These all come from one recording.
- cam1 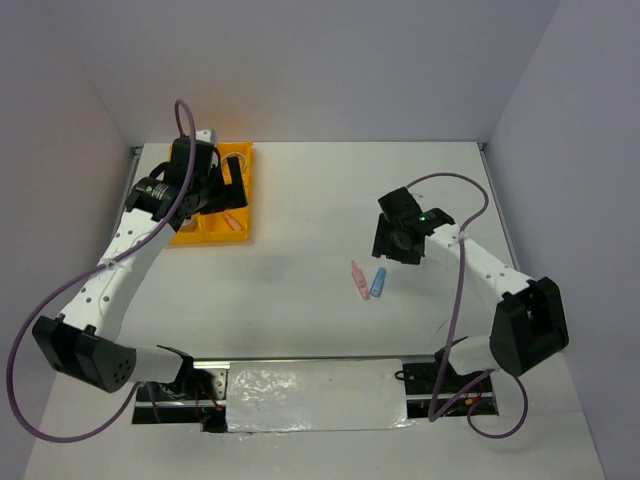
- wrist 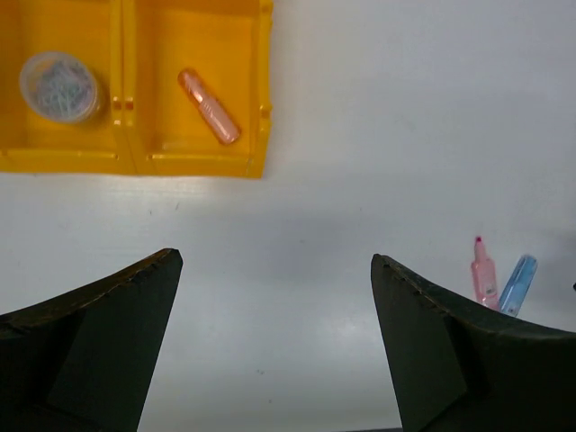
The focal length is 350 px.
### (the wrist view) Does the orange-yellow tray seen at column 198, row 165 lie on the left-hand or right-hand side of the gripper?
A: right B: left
B

